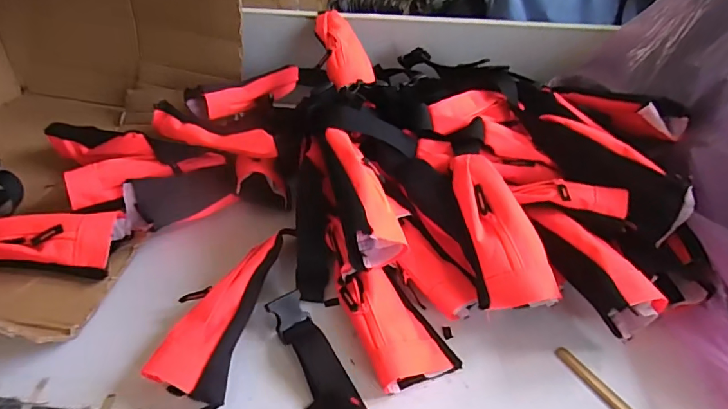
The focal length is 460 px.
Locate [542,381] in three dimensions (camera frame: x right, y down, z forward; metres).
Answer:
(0.207, 0.206, 0.537)

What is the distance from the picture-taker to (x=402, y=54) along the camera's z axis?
0.909m

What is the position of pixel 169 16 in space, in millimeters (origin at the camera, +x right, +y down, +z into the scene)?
(-360, -349, 843)

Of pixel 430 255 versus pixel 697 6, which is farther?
pixel 697 6

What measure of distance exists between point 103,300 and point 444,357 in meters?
0.429

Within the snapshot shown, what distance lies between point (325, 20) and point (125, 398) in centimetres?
67.4

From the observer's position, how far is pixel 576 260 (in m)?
0.576

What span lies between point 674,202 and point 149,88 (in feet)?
2.944

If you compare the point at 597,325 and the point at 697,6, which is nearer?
the point at 597,325

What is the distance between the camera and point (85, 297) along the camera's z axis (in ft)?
1.928

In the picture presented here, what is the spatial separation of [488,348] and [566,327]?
0.381 feet

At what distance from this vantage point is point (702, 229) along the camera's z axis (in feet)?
1.973

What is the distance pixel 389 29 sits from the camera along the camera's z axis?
35.39 inches

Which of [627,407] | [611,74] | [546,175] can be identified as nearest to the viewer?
[627,407]

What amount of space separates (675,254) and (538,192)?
20.2 cm

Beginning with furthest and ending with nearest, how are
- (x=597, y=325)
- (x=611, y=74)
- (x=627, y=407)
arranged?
(x=611, y=74), (x=597, y=325), (x=627, y=407)

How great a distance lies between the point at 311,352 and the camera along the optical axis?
0.522 m

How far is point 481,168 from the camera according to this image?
62.3cm

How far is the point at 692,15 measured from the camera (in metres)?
0.730

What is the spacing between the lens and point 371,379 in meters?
0.529

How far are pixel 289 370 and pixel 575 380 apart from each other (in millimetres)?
332

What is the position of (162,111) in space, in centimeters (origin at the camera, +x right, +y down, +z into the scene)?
(-31.9, -14.7, 72.2)

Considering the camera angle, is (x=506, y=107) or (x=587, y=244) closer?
(x=587, y=244)
